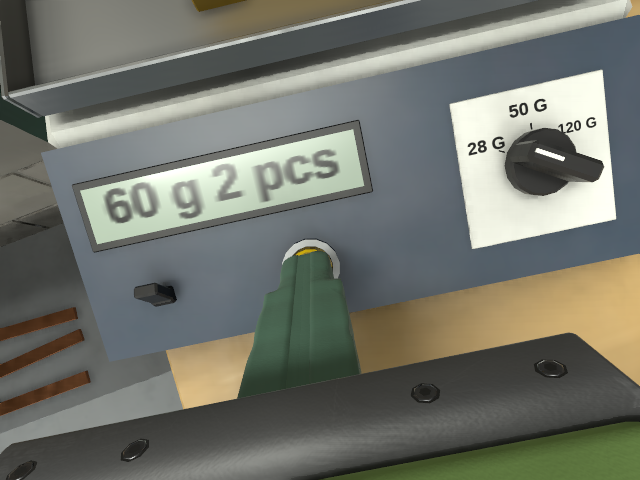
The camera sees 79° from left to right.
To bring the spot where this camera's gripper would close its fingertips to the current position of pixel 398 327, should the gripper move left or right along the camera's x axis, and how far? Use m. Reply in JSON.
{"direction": "right", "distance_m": 0.051}

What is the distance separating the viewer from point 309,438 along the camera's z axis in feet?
0.200

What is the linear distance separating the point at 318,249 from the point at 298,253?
1.1cm

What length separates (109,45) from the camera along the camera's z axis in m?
0.182

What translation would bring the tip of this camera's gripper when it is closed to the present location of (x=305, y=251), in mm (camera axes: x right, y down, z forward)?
(-2, -12, 7)

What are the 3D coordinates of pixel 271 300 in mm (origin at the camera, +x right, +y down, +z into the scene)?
(-17, 22, 139)

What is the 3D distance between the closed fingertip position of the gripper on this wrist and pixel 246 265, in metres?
0.039

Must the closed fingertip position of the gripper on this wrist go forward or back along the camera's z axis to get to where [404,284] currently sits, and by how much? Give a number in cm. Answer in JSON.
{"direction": "forward", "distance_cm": 2.1}

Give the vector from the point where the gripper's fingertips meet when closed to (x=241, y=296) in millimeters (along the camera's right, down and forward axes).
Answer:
(-37, 13, 22)

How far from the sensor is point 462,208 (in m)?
0.198

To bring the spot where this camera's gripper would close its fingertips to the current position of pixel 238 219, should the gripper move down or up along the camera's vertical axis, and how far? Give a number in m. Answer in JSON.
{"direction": "up", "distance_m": 0.028}

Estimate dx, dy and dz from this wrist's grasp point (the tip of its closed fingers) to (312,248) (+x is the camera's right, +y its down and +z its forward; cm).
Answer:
(0.1, -1.3, 1.0)

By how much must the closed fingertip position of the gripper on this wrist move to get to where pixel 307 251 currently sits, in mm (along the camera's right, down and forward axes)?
(-1, -12, 7)

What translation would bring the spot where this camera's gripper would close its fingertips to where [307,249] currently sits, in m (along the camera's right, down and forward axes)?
(-0.001, -0.013, 0.008)

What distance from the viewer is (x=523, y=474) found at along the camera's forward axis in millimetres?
47

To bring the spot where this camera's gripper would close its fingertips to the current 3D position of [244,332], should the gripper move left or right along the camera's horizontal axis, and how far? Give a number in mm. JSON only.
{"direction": "left", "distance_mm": 36}

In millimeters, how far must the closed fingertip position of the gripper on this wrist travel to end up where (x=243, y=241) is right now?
43

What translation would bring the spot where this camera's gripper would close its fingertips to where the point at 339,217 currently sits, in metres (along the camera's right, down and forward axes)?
(0.015, -0.029, 0.015)
